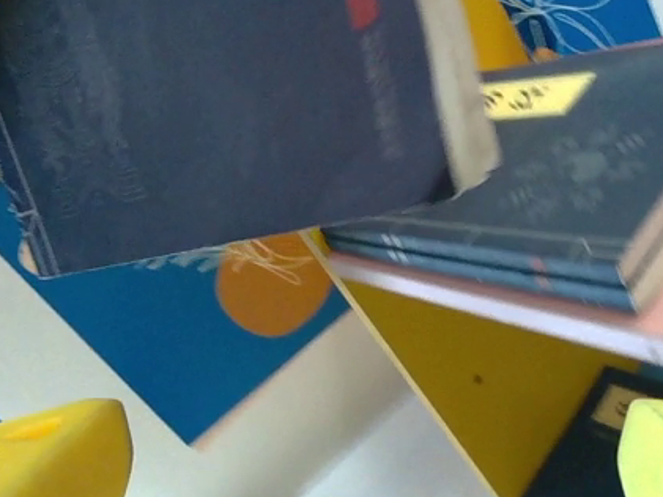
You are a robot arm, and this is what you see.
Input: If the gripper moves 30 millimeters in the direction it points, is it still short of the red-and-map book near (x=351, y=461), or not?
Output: The camera can't see the red-and-map book from here.
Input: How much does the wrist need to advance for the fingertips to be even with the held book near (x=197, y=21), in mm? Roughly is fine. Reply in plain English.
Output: The along-axis distance from the fingertips to the held book near (x=197, y=21) works out to 59 millimeters.
